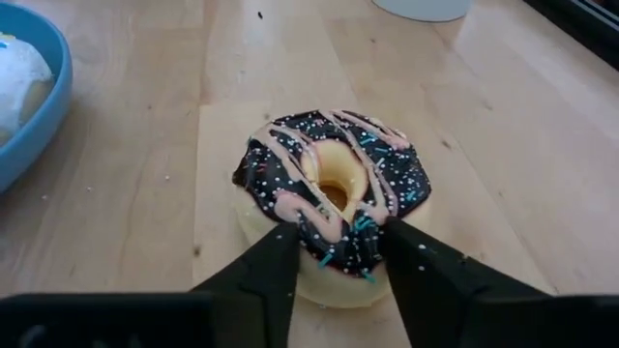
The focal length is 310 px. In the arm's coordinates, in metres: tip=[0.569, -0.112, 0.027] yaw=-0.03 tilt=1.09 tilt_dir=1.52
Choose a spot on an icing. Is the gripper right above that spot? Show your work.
Icing: at (340, 241)
Going straight down, the gripper lands at: (341, 228)
Offset right in the image ≈ -0.002 m
Offset up in the image ≈ -0.009 m
Image right, in the arm's axes = (cos(yaw), sin(yaw)) = (cos(-0.03), sin(-0.03)) = (1.000, -0.030)
Image up, in the arm's axes = (-sin(yaw), cos(yaw)) = (0.030, 1.000)
Move = offset right × image right + offset up × image up = -0.002 × (1.000, -0.030) + (-0.009) × (0.030, 1.000) = (-0.002, -0.009) m
New position = tip + move = (0.569, -0.112) + (-0.002, -0.009) = (0.567, -0.121) m
Distance to move = √((-0.002)² + (-0.009)²) = 0.009 m
Lined up (within 0.02 m)? 0.009 < 0.02, so yes
